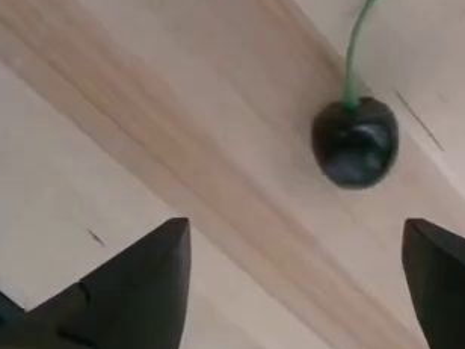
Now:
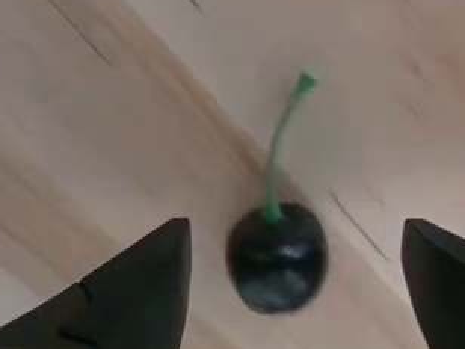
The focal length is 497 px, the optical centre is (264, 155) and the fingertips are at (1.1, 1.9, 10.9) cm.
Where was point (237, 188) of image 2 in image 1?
[318, 86]
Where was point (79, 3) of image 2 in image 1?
out of view
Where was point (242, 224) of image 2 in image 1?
[324, 113]
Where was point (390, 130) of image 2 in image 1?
[450, 35]
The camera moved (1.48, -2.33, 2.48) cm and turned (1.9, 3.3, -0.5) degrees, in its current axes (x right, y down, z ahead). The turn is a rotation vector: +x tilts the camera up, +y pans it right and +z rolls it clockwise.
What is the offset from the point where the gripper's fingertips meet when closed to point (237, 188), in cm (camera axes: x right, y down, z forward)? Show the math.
Same point in image 1: (318, 86)
Lens distortion: small
Corrected for the turn = (318, 86) rotated by (-1.9, -3.3, 0.5) degrees = (290, 103)
Disparity in y = 103 - 188 = -85 px
Pixels from centre = 103 - 155 = -52 px
Depth = (focal length * move down - pixels from centre * move ahead) / disparity = (497 * (-2.33) - (-52) * 2.48) / (-85) = (-1158.01 - (-128.96)) / (-85) = -1029.05 / (-85) = 12.1 cm
Right of the camera = (x - centre x) * depth / focal length = (237 - 264) * 12.1 / 497 = -0.7 cm
Down from the camera = (y - centre y) * depth / focal length = (188 - 155) * 12.1 / 497 = 0.8 cm
From the fingertips = (right, down, depth) - fingertips = (-0.7, 0.8, 12.1) - (1.1, 1.9, 10.9) = (-1.8, -1.1, 1.2) cm
Is that point where the fingertips would close? maybe
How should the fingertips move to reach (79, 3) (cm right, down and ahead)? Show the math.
Same point in image 1: out of view, so can't triangulate
Estimated depth ≈ 11.1 cm
Right of the camera = (x - centre x) * depth / focal length = (79 - 264) * 11.1 / 497 = -4.1 cm
Down from the camera = (y - centre y) * depth / focal length = (3 - 155) * 11.1 / 497 = -3.4 cm
From the fingertips = (right, down, depth) - fingertips = (-4.1, -3.4, 11.1) - (1.1, 1.9, 10.9) = (-5.2, -5.3, 0.2) cm
Is that point where the fingertips would close? no
